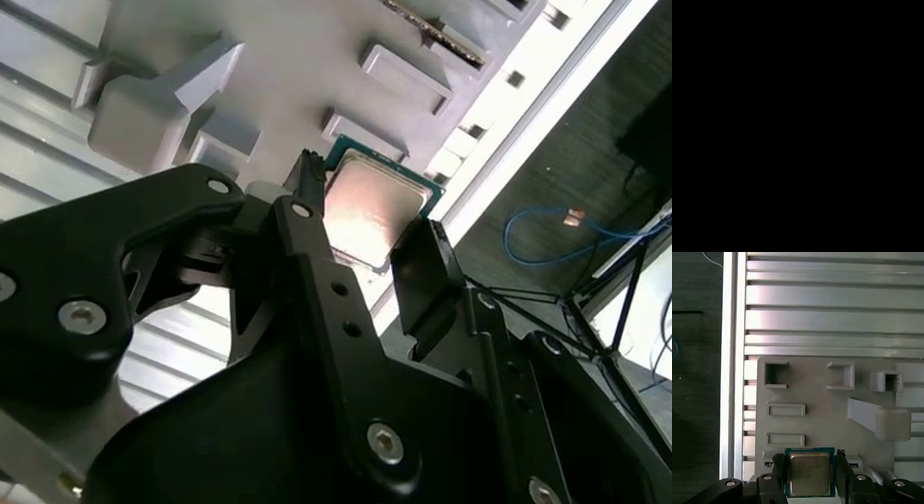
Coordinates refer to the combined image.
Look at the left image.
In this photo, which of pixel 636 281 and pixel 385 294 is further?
pixel 636 281

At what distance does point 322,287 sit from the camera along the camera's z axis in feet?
0.282

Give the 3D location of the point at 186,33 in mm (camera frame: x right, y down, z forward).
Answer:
(-90, -131, 279)

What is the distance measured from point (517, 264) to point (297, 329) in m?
1.441

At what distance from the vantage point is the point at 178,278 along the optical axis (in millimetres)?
106

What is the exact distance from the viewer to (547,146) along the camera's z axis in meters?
1.210

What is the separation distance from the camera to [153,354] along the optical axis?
429 millimetres

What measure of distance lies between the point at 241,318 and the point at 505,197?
1.291 metres

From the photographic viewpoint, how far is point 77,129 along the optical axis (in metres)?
0.319

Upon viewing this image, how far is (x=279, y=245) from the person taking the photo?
0.100 meters

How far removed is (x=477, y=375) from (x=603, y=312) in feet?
4.645

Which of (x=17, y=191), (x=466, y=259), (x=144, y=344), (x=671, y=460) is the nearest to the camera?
(x=17, y=191)

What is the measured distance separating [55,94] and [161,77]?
0.171 meters

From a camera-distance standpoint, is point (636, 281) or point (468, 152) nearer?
point (468, 152)

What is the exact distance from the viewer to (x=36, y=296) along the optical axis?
63 millimetres

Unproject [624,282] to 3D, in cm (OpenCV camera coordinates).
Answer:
(76.3, 7.9, 125.3)

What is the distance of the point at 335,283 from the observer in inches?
3.52

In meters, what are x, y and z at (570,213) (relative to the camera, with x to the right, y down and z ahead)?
(0.655, -0.107, 1.317)

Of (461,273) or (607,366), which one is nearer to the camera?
(461,273)

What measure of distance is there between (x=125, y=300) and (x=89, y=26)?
0.286 m

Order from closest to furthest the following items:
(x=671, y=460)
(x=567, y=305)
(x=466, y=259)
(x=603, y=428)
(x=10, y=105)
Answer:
(x=603, y=428) → (x=10, y=105) → (x=671, y=460) → (x=567, y=305) → (x=466, y=259)

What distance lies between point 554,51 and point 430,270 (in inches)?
8.95

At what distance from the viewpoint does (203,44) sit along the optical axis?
0.926 feet
